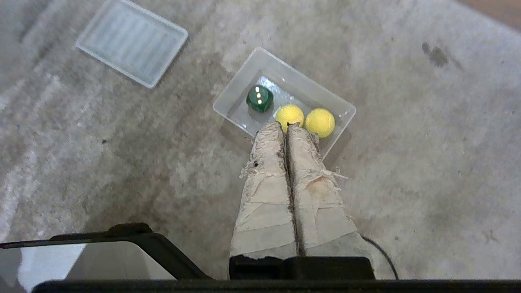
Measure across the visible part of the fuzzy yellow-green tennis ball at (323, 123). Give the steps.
Actual size ≈ 6.4 cm
Edge pixels: (307, 114), (333, 129)
Size in pixels = √((333 − 307)² + (129 − 114)²) = 30 px
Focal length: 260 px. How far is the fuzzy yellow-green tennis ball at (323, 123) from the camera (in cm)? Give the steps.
Depth = focal length × actual size ÷ size in pixels = 260 × 6.4 ÷ 30 = 55.5 cm
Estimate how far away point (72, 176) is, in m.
0.67
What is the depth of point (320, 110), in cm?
58.1
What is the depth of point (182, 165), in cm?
64.6
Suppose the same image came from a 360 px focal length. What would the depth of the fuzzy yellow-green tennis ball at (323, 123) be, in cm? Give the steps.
Depth = focal length × actual size ÷ size in pixels = 360 × 6.4 ÷ 30 = 76.8 cm
